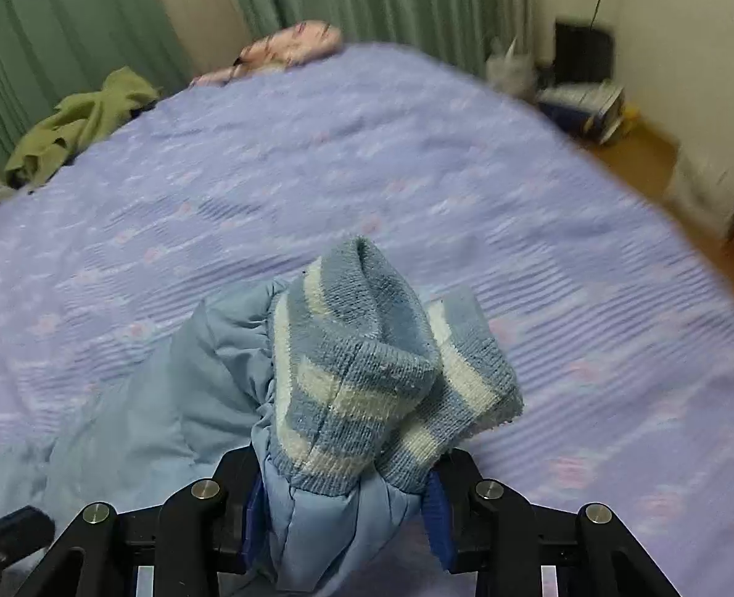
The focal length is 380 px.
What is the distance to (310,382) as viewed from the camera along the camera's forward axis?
7.9 centimetres

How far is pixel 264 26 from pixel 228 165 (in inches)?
61.28

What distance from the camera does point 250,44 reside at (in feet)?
4.923

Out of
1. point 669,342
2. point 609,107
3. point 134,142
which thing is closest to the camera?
point 669,342

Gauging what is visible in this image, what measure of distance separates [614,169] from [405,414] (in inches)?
67.33

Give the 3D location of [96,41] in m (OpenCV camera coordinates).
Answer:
(-1.318, -1.315, 1.199)

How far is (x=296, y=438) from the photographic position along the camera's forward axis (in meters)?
0.082

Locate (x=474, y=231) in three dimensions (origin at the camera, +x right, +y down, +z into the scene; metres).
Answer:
(0.089, -0.055, 0.302)

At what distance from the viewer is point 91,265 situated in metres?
0.332

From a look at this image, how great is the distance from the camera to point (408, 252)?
29.0cm

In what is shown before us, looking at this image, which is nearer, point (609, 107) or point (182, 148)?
point (182, 148)

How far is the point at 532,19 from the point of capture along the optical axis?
1.628 m

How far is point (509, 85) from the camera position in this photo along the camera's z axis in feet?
5.753

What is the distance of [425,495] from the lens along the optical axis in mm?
92

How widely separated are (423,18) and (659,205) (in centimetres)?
144.2

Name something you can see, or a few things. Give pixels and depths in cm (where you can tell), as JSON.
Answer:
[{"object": "wooden floor", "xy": [643, 149], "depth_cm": 140.7}, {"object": "black box", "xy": [585, 50], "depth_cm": 141.1}, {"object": "bedspread", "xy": [403, 166], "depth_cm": 38.3}, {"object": "pants", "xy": [144, 401]}]

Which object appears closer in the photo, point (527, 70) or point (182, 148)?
point (182, 148)

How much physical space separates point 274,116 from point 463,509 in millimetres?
609
